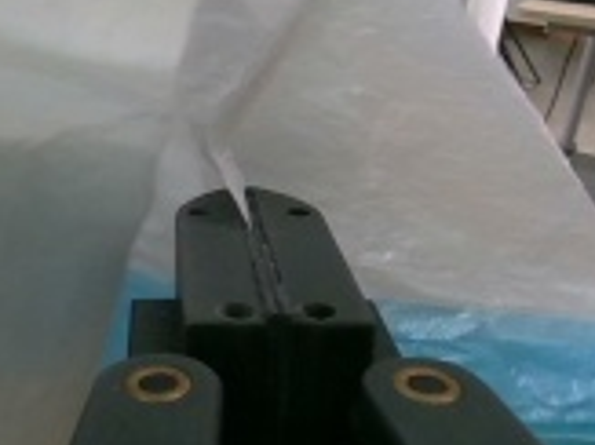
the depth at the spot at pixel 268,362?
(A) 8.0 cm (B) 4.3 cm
(A)
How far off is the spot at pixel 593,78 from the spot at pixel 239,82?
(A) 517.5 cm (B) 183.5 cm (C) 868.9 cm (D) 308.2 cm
(B)
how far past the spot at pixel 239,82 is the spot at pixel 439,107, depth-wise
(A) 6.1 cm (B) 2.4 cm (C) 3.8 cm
(B)
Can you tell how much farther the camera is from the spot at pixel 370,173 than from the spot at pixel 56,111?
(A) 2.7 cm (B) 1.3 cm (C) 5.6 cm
(A)
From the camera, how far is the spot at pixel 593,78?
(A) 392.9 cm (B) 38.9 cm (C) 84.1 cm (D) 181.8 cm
(D)
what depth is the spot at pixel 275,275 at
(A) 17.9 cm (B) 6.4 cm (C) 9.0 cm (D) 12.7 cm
(C)
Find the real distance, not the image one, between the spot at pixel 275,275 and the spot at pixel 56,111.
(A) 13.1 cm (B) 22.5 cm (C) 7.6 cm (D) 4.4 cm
(D)
